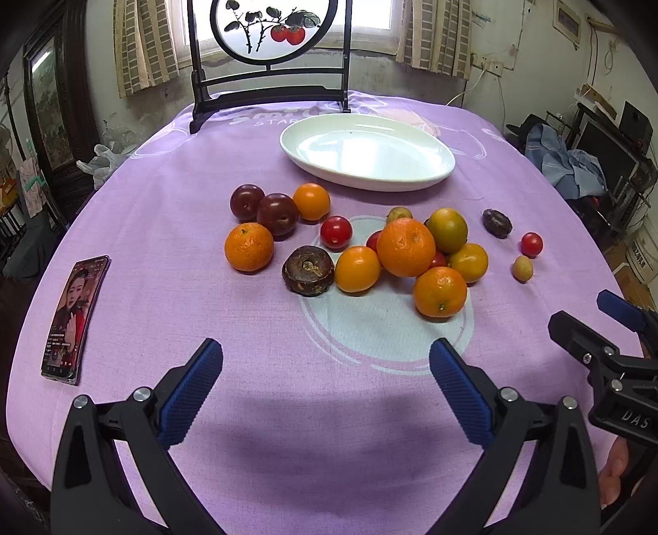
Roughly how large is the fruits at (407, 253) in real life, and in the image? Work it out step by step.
Physical size ~ 4.5 cm
Endpoints: (393, 220), (418, 276)
Size in the image = sqrt((418 - 393)**2 + (276 - 220)**2) = 61 px
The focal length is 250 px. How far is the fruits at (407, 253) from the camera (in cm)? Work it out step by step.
Distance from the camera = focal length * physical size / size in the image = 250 * 4.5 / 61 = 18.4 cm
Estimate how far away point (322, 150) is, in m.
0.350
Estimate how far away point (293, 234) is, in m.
0.248
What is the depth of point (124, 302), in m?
0.190
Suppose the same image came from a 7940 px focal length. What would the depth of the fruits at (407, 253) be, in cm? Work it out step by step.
Distance from the camera = focal length * physical size / size in the image = 7940 * 4.5 / 61 = 585.7 cm
